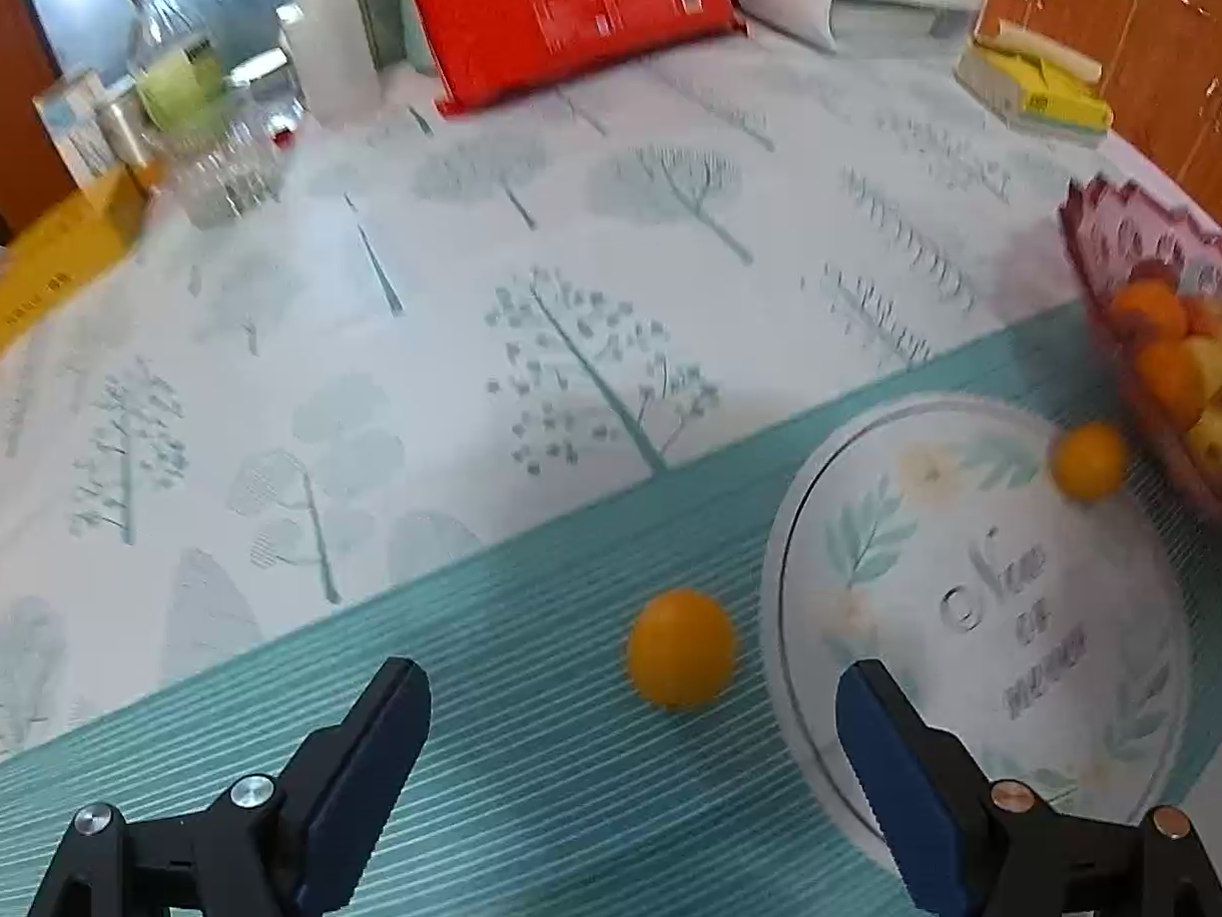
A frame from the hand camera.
Is the table at (449, 348) nearer to the camera than the loose orange at (681, 646), or the other way round? Answer in a sentence. Weighing the loose orange at (681, 646) against the table at (449, 348) for camera distance, the nearer is the loose orange.
How much jaw opening does the loose orange at (681, 646) require, in centimeters? Answer in a sentence. Side to side, the width of the loose orange at (681, 646) is about 3.3 centimeters.
distance the loose orange at (681, 646) and the pink fruit bowl at (1119, 238)
(Unit: centimeters) Answer in a sentence. As the crow flies, the loose orange at (681, 646) to the pink fruit bowl at (1119, 238) is 33.8 centimeters.
At what distance from the camera does the pink fruit bowl at (1119, 238) appear, in centimeters? Answer in a sentence. Relative to the camera, the pink fruit bowl at (1119, 238) sits at a depth of 24.2 centimeters.
